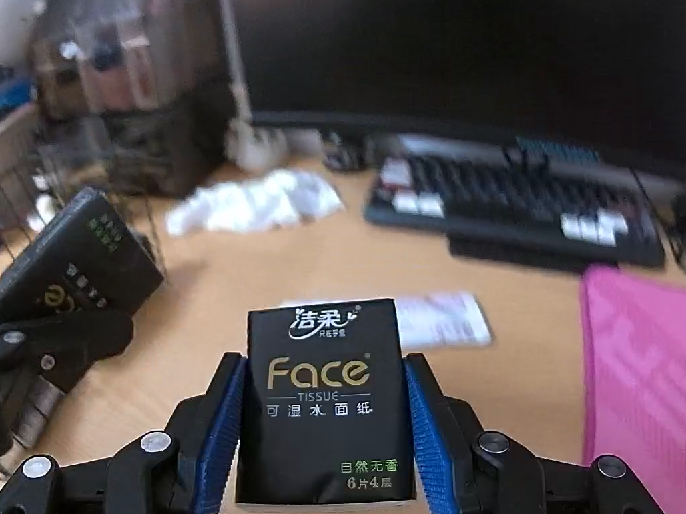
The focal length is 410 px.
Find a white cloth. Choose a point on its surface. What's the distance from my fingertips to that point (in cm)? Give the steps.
Where the fingertips would meet: at (323, 370), depth ≈ 12.9 cm
White cloth: at (283, 199), depth ≈ 43.2 cm
Ahead = object depth - fingertip depth = 43.2 - 12.9 = 30.3 cm
Right of the fingertips ≈ -4.0 cm
Down from the fingertips ≈ -9.8 cm
Total distance = √(ahead² + right² + down²) = √(30.3² + (-4.0)² + (-9.8)²) = 32.1 cm
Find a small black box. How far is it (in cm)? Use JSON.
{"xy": [327, 419], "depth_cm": 10.4}
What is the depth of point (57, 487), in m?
0.060
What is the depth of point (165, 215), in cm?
48.2
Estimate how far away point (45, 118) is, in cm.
48.7
